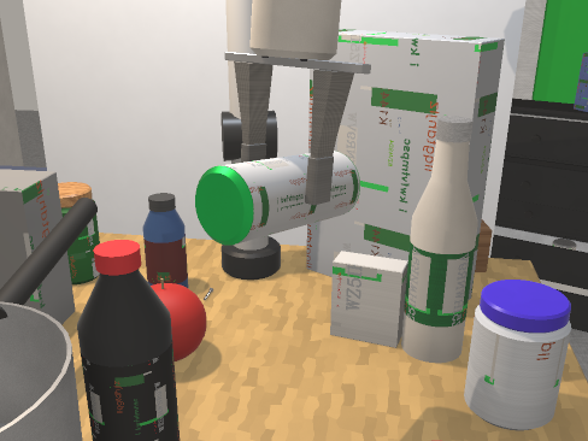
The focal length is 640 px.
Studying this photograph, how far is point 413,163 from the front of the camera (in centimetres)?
68.6

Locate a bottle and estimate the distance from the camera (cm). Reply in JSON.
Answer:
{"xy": [164, 242], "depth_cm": 72.3}

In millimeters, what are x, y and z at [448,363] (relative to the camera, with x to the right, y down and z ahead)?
(151, 139, 621)

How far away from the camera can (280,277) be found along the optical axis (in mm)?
799

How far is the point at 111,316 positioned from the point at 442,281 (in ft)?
1.017

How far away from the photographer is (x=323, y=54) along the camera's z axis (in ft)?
1.401

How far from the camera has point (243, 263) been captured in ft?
2.562

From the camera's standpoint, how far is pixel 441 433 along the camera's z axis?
1.716ft

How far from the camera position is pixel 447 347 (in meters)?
0.617

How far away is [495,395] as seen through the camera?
20.38 inches

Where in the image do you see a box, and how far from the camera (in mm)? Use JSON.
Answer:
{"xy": [368, 298], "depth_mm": 638}

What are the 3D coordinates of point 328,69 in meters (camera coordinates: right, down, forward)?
(0.023, -0.099, 0.425)

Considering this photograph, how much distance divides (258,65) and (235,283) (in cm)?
37.3

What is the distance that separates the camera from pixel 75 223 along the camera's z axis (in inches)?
23.40
